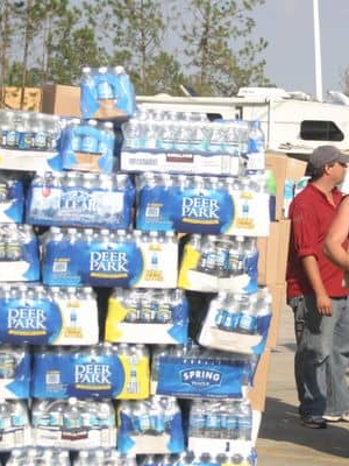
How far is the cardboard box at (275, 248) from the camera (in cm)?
1373.7
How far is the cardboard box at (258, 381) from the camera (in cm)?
1272.5
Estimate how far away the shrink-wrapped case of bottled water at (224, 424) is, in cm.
1133.0
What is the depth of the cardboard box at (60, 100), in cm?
1206.7
